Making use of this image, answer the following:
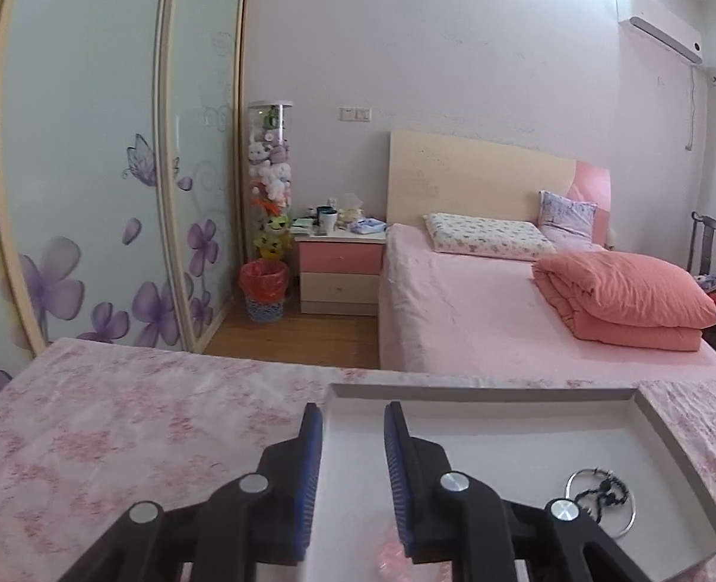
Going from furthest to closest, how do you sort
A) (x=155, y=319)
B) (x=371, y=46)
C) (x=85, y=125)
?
(x=371, y=46) → (x=155, y=319) → (x=85, y=125)

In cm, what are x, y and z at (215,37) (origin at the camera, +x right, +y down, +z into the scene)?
(-71.0, -132.2, 143.3)

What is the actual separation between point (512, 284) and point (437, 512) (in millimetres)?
1484

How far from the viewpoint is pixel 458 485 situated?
0.228 feet

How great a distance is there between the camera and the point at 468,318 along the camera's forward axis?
115.0 centimetres

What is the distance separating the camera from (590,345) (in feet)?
3.36

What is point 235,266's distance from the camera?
2144mm

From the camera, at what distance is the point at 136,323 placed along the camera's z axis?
1137 millimetres

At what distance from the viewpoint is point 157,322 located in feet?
4.21

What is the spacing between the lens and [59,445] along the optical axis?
8.90 inches

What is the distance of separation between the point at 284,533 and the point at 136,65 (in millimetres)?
1429

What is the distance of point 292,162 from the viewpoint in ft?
6.74

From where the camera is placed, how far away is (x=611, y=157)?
1.92 metres

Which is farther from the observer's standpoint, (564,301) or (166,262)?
(166,262)

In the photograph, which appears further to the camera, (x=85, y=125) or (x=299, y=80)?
(x=299, y=80)

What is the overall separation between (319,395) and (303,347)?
4.694 feet

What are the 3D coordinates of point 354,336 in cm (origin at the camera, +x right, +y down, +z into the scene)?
(-1.6, 22.9, 183.9)

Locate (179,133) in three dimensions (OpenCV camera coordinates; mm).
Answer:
(-739, -675, 1298)

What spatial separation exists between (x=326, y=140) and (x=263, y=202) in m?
0.52

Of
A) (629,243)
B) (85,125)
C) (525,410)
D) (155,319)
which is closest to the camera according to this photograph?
(525,410)

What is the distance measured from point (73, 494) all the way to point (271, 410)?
0.20 m

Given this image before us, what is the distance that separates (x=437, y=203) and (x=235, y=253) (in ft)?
4.05

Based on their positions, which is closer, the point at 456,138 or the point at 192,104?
the point at 192,104
